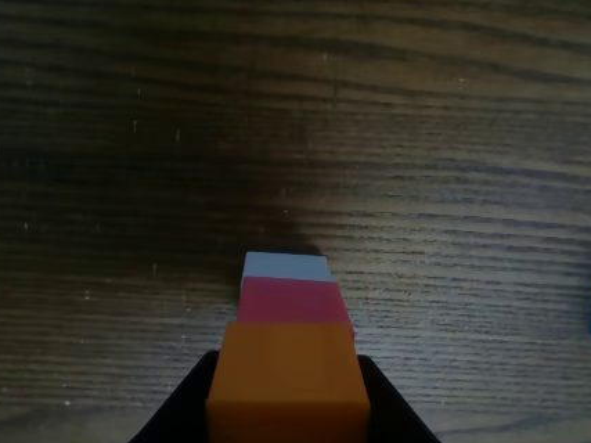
**Under 0.03 meters from the camera, the small orange cube @ x=291, y=380?
(a) Yes
(b) No**
(b)

**Is the camera more than 0.056 meters away from the small red cube @ x=292, y=301?
(a) No
(b) Yes**
(b)

**Range to the spot at x=421, y=143?
(a) 0.140 meters
(b) 0.230 meters**
(a)

**Checking: how far is the spot at x=249, y=31 from my camera right now?
(a) 0.129 meters
(b) 0.242 meters**
(a)

**What's the z-distance of the spot at x=212, y=370 from the camera?
(a) 0.081 meters
(b) 0.177 meters
(c) 0.387 meters
(d) 0.037 meters**
(a)

**How far is the spot at x=249, y=31 away from the small red cube @ x=292, y=301?
(a) 0.038 meters
(b) 0.078 meters**
(b)

**How far away does the spot at x=475, y=137 sit from the point where this was shot?
(a) 0.091 meters
(b) 0.141 meters
(c) 0.219 meters**
(b)

